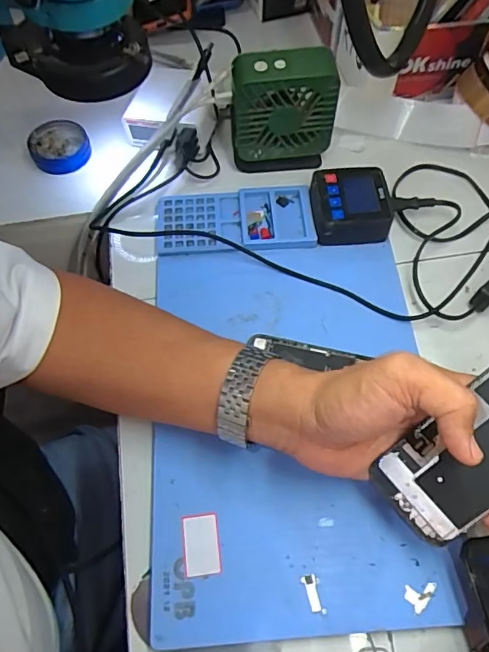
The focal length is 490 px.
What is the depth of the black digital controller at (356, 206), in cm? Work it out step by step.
Edge pixels: (310, 206), (392, 206)
Actual span ≈ 7.8 cm
Apparent span = 392 − 310 = 82 px
Depth = focal length × actual span ÷ apparent span = 490 × 7.8 ÷ 82 = 46.6 cm
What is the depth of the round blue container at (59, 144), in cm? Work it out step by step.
Edge pixels: (27, 147), (91, 147)
Actual span ≈ 7.0 cm
Apparent span = 91 − 27 = 64 px
Depth = focal length × actual span ÷ apparent span = 490 × 7.0 ÷ 64 = 53.6 cm
